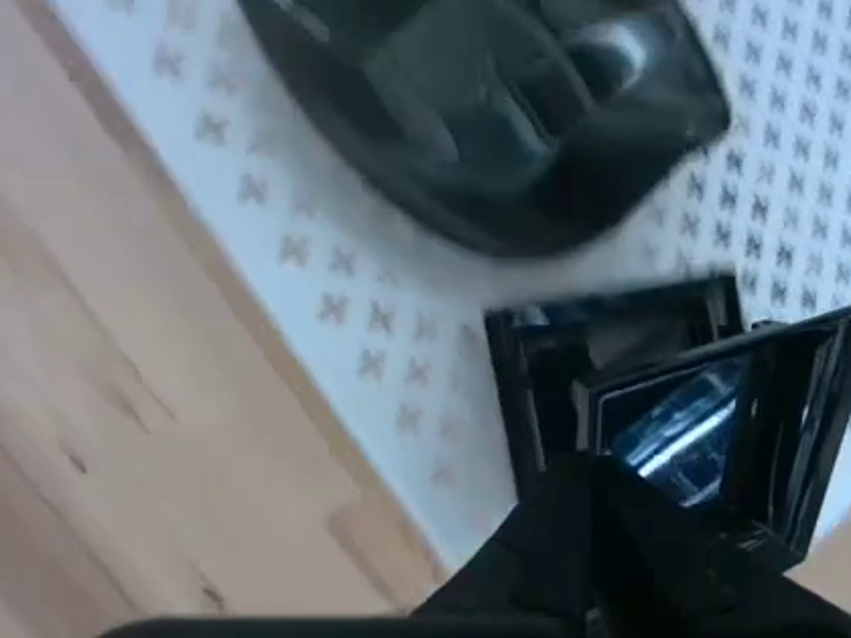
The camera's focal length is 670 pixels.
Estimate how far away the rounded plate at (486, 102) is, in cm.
15.6
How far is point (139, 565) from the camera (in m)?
0.266
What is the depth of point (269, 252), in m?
0.153
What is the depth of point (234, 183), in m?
0.151
